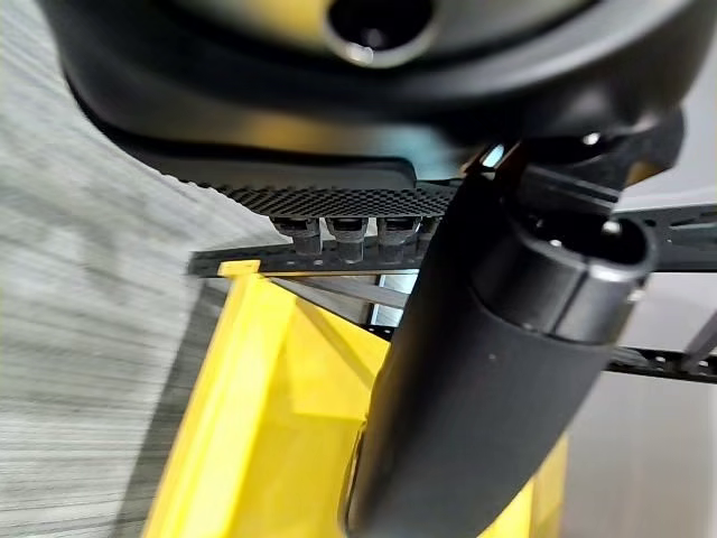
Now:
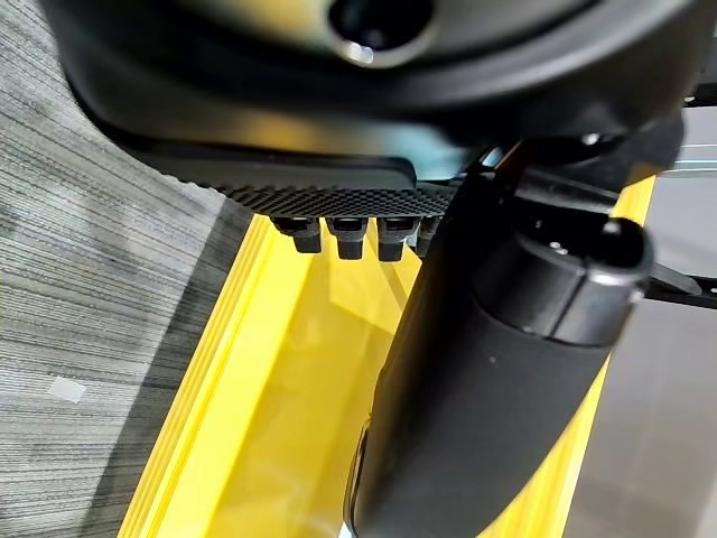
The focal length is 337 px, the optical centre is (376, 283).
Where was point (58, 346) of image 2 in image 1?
[30, 501]
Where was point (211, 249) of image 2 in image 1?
[177, 370]
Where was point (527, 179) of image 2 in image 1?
on the gripper
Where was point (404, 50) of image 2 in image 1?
on the gripper
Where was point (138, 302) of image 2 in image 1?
[105, 440]
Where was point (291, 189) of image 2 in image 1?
on the gripper
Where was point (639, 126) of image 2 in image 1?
on the gripper
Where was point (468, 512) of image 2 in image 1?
on the gripper
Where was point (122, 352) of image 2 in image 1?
[92, 494]
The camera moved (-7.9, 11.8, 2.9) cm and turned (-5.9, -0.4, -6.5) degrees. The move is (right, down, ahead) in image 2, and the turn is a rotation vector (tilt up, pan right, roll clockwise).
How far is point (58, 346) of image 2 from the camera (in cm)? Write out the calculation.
In image 1: (30, 501)
Lens distortion: too large to triangulate
Depth ~ 47.3 cm
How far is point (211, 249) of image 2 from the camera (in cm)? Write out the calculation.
In image 1: (177, 370)
Lens distortion: small
Corrected for the turn = (177, 370) rotated by (5.9, 0.4, 6.5) degrees = (177, 311)
Shift in y = 311 - 249 = 62 px
Pixels from centre = 311 - 283 = 28 px
Depth = (focal length * move down - pixels from centre * move ahead) / shift = (337 * 11.8 - 28 * 2.9) / 62 = (3976.6 - 81.2) / 62 = 3895.4 / 62 = 62.8 cm
